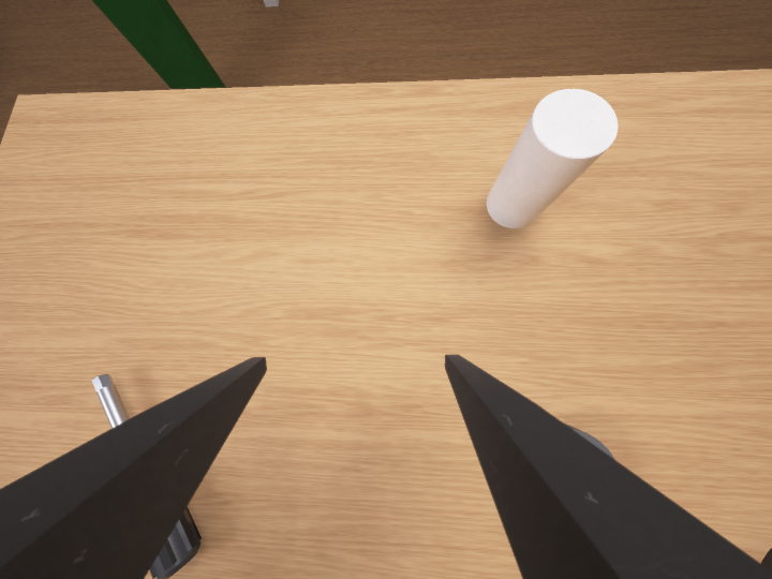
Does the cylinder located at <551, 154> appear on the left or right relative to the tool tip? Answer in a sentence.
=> Relative to the end effector, the cylinder located at <551, 154> falls on the right.
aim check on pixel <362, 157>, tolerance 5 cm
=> Nope
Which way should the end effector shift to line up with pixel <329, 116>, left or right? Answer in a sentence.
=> Relative to my fingers, pixel <329, 116> is on my left.
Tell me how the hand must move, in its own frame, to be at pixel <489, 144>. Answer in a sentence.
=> Using the gripper's own axes, the move from the fingertips to pixel <489, 144> is 10.3 cm right, 12.7 cm up and 13.2 cm forward.
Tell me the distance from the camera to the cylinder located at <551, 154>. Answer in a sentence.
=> Measured from the camera, the cylinder located at <551, 154> is 13.9 cm away.
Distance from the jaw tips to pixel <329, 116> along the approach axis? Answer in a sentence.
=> The along-axis distance from the fingertips to pixel <329, 116> works out to 15.9 cm.
